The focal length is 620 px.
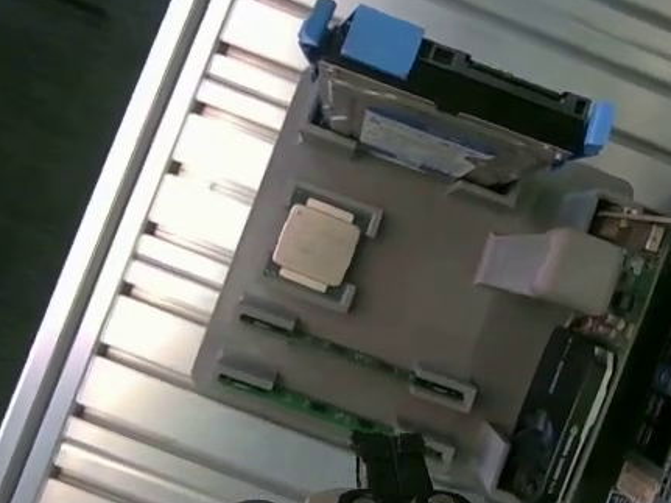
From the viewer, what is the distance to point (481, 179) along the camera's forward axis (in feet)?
1.065

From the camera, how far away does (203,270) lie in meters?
0.381

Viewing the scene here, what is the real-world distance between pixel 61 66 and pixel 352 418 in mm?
1142

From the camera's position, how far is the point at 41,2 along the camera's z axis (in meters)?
1.240

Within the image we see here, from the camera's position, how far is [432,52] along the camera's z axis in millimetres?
223

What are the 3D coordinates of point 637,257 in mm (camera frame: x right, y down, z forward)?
(155, 3, 309)

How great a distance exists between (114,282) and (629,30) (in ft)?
1.184

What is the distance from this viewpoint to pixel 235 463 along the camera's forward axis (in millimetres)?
382

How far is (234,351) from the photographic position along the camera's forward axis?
0.373m

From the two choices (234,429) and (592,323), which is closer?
(592,323)

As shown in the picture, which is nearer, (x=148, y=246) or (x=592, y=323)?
(x=592, y=323)

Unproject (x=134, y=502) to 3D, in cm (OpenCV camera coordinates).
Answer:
(-12.3, 15.3, 38.4)

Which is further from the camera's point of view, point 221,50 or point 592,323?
point 221,50

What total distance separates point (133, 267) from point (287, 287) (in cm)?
9.9

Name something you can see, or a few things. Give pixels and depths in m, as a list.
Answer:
- square silver processor chip [316, 243]: 0.357 m

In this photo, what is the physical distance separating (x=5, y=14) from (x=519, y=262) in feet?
4.287

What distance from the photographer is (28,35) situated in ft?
4.068

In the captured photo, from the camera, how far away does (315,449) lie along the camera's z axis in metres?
0.381
